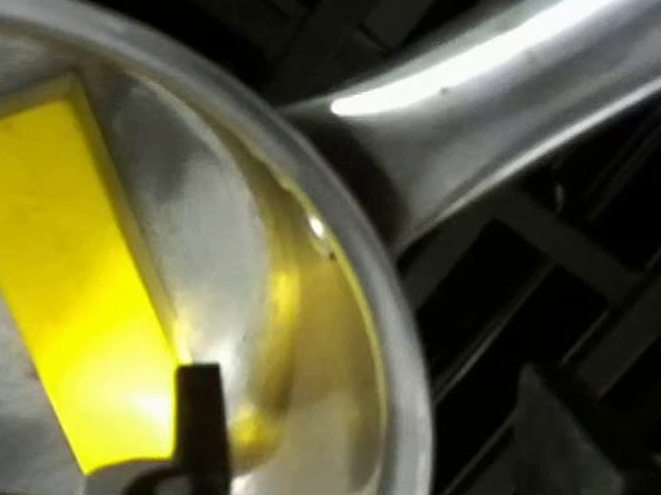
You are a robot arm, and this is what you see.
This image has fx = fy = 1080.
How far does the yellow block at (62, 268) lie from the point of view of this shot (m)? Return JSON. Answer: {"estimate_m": 0.209}
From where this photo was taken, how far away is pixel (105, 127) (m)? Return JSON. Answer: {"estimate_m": 0.215}
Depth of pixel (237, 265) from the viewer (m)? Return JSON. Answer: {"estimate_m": 0.223}
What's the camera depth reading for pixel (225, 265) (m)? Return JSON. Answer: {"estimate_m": 0.223}
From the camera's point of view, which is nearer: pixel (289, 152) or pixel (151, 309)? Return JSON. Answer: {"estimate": "pixel (289, 152)"}
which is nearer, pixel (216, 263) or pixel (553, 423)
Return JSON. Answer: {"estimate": "pixel (553, 423)"}
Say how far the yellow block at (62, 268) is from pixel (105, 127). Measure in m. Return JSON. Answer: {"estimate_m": 0.030}
